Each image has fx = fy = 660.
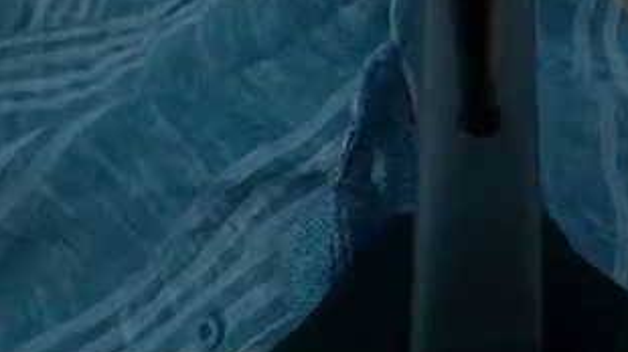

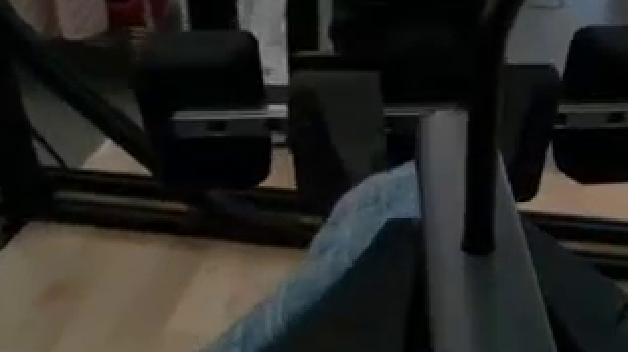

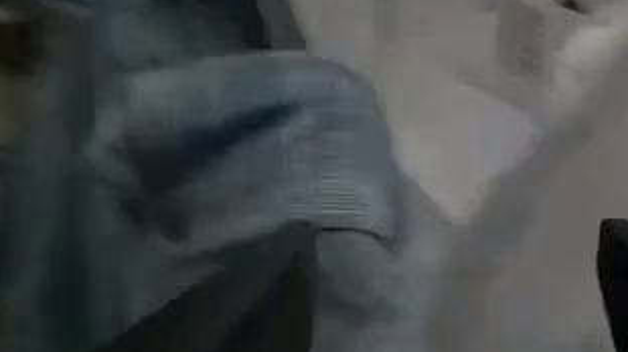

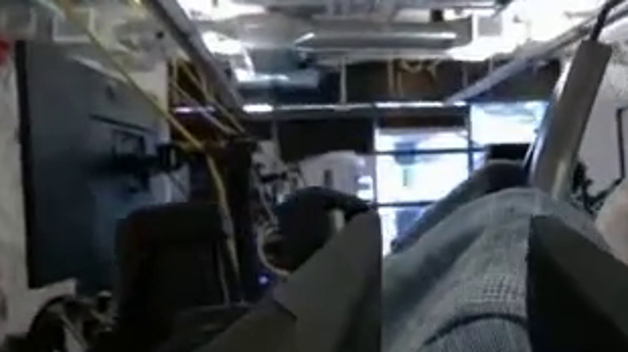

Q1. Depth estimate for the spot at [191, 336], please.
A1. About 29.4 centimeters

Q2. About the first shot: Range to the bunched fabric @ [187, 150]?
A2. About 30.9 centimeters

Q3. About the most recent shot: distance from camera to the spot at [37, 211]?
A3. About 99.1 centimeters

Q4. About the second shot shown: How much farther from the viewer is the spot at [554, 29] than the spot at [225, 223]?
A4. About 245.1 centimeters

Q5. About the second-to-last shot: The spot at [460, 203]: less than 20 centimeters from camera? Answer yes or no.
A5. No

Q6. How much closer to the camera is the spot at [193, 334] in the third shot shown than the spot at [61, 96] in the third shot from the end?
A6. 59.5 centimeters

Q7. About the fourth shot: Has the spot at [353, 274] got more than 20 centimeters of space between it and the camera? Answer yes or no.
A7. No

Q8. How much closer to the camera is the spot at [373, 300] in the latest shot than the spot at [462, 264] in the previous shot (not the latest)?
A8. 23.7 centimeters

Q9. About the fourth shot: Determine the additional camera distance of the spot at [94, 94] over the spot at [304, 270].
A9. About 107.8 centimeters

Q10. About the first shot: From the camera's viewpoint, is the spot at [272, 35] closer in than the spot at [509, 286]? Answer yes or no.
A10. No

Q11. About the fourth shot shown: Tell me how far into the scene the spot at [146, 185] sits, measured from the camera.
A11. About 136.3 centimeters

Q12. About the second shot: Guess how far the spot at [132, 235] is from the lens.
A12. About 73.6 centimeters

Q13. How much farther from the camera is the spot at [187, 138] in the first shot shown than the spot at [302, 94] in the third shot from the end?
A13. 8.9 centimeters

